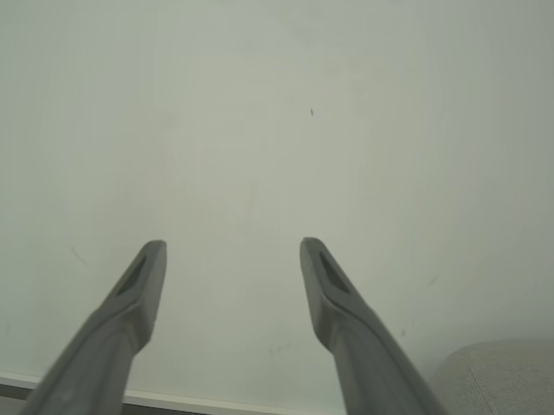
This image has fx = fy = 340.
* **spatial distance the point at (163, 229) to the point at (223, 124) (cm):** 18.4
* **the point at (492, 206) to the point at (32, 260) straight line (cm):** 71.7
* **range the point at (491, 395) to the point at (420, 69) (cm):** 36.0
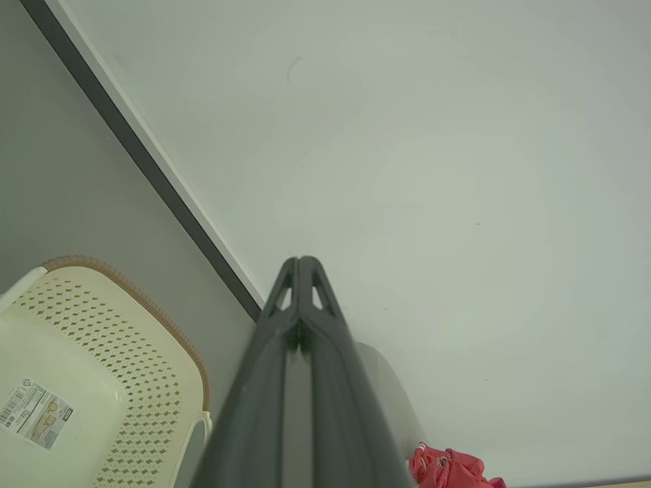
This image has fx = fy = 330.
* **spatial distance the point at (301, 167) to the point at (304, 80) (cm):** 14.9
* **the point at (116, 120) to the point at (106, 454) straight line (cm):** 52.1
* **range the point at (302, 180) to the point at (352, 192) (cm):** 10.2
